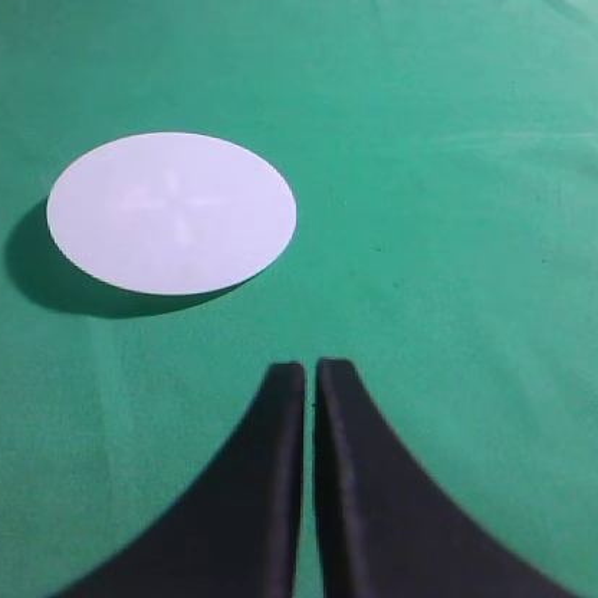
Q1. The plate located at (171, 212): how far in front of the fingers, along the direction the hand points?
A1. Estimated 22.6 cm.

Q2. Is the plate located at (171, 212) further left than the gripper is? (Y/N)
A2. Y.

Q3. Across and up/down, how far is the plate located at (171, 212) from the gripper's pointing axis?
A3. Move the gripper 6.7 cm to the left and 4.4 cm down.

